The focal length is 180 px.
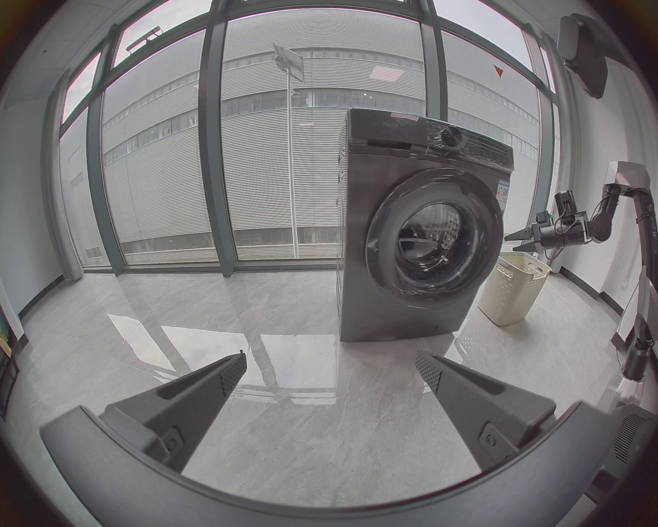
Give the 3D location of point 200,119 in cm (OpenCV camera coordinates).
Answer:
(-77.7, -87.6, 76.6)

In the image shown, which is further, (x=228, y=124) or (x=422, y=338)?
(x=228, y=124)

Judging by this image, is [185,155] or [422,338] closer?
[422,338]

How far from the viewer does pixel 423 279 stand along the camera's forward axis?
620mm

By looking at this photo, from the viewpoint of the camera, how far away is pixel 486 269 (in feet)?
1.908

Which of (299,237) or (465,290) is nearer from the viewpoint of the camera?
(465,290)

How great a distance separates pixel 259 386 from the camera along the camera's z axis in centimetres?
55.8

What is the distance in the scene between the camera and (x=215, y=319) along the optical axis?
33.68 inches

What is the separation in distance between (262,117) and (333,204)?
0.762 meters

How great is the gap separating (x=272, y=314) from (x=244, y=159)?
1.012 metres

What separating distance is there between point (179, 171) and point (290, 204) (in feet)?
2.910

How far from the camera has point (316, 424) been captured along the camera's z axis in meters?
0.450

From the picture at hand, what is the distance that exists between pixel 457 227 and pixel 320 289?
82.3 centimetres

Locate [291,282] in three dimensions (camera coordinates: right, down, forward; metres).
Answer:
(-0.251, 0.127, 1.201)

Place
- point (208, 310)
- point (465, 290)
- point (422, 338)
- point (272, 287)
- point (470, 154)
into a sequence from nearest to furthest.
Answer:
point (470, 154), point (465, 290), point (422, 338), point (208, 310), point (272, 287)

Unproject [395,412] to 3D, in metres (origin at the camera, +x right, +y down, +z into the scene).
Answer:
(0.221, 0.492, 0.474)

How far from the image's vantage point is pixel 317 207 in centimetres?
122.8

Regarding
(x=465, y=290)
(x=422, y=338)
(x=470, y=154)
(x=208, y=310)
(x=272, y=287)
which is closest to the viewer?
(x=470, y=154)

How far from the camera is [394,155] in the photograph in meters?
0.417

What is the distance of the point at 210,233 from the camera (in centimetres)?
124.3

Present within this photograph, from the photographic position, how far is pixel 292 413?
0.478 m

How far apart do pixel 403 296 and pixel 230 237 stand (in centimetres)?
123.3

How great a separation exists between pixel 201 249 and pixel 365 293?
1382mm
